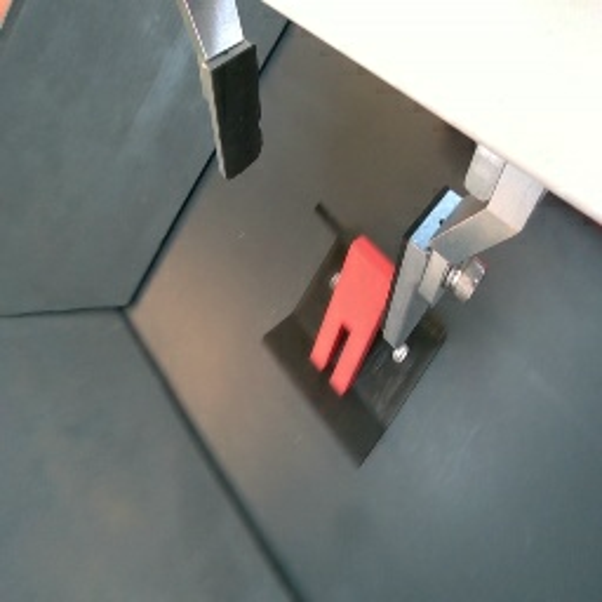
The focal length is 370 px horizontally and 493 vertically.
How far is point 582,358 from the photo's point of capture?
10.82 inches

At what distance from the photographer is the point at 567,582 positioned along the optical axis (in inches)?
10.49

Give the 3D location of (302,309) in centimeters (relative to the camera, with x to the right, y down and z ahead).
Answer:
(0.8, 0.6, 35.8)

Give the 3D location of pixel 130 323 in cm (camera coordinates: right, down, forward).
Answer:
(-20.1, 2.1, 45.0)

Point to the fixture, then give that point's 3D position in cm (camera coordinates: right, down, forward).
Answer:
(358, 405), at (5.7, 6.9, 32.3)

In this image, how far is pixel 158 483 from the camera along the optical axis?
362 millimetres

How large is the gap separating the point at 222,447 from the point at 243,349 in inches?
3.20

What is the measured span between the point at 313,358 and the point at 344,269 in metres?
0.080

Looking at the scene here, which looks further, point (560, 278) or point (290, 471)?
point (290, 471)

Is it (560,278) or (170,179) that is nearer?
(560,278)

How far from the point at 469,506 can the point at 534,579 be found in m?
0.055

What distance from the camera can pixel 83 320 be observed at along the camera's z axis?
438 mm

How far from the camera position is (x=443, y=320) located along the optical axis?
31.5 centimetres

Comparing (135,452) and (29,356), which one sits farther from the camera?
(29,356)

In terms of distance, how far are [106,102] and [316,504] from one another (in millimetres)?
373

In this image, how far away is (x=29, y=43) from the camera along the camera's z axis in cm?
35.6

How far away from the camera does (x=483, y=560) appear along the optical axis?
0.287 m

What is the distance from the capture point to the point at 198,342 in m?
0.409
